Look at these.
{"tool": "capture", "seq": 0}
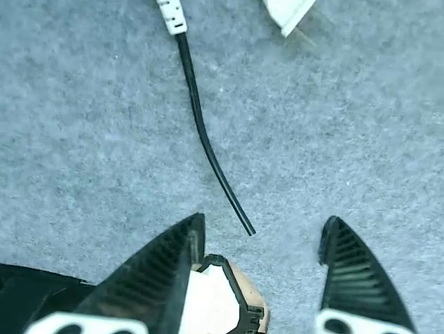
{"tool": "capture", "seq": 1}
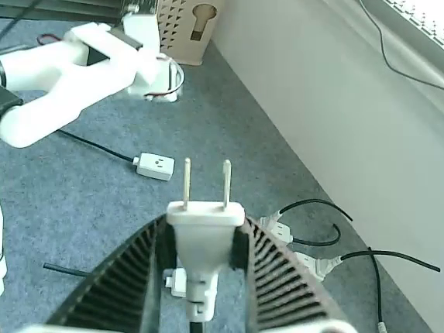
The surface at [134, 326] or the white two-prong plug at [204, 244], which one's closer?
surface at [134, 326]
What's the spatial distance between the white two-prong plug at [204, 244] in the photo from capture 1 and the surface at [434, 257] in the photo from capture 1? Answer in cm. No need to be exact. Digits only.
49
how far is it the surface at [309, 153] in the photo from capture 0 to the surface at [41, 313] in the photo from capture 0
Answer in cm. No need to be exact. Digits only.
23
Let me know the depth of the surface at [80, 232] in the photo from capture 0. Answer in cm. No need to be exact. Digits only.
23
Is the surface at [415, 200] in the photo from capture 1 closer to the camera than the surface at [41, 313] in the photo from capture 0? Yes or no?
No.
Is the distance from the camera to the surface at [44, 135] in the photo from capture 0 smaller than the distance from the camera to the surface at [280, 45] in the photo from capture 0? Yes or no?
No.
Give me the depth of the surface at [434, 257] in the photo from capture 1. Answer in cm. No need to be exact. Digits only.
49
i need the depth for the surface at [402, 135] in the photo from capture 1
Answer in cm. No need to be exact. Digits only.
49
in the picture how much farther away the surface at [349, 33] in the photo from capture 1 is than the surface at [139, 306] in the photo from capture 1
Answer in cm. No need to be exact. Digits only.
44
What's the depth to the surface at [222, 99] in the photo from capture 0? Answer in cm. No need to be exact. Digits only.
18
